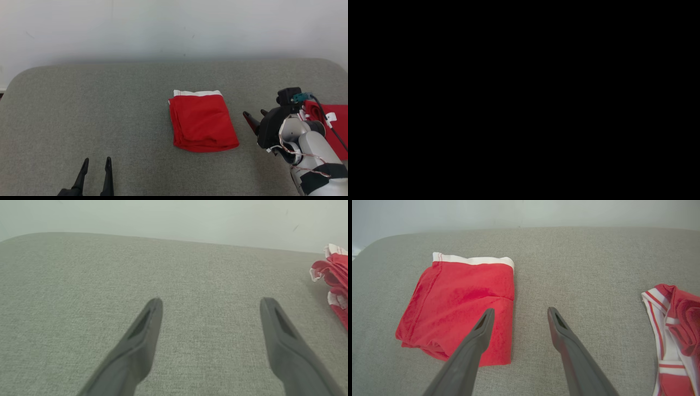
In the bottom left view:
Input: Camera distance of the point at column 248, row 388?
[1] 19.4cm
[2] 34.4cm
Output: [1]
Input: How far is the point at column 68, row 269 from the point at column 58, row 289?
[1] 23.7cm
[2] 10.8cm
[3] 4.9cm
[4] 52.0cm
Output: [3]
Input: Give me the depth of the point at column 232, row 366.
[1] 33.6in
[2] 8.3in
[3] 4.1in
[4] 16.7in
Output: [2]
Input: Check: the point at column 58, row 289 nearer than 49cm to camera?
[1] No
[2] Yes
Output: [2]
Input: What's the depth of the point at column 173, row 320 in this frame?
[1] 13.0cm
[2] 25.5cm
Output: [2]
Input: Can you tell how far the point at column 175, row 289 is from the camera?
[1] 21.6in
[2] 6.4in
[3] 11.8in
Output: [3]
